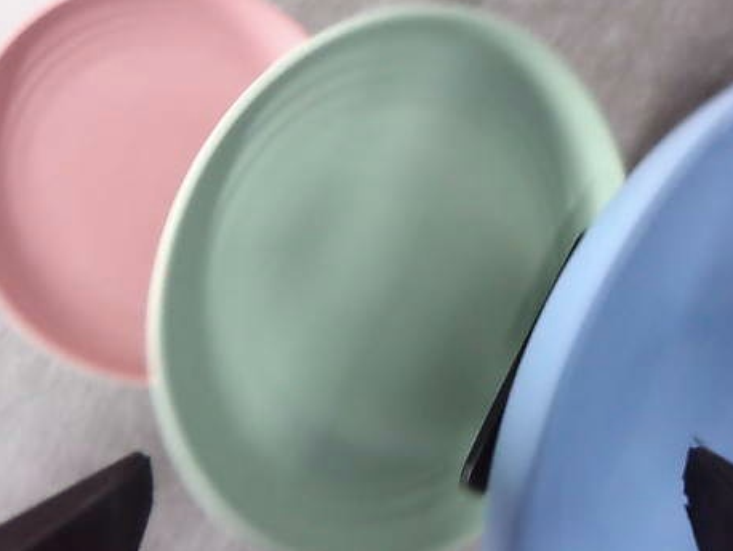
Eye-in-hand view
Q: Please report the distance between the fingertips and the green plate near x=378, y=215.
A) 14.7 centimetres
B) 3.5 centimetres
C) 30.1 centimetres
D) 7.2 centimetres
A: A
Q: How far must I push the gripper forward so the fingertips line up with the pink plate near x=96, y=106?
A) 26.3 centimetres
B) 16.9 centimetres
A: A
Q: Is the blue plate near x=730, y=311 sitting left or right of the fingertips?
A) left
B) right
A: B
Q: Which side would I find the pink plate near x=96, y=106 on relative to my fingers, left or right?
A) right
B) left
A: B
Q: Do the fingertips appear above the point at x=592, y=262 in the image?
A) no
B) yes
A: A
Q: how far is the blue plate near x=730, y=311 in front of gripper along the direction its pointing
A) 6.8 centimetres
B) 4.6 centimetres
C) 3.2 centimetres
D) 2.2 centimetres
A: A
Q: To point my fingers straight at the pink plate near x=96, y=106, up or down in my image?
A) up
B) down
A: A
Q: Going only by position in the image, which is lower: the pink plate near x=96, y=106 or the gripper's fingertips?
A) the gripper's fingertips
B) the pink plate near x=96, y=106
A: A
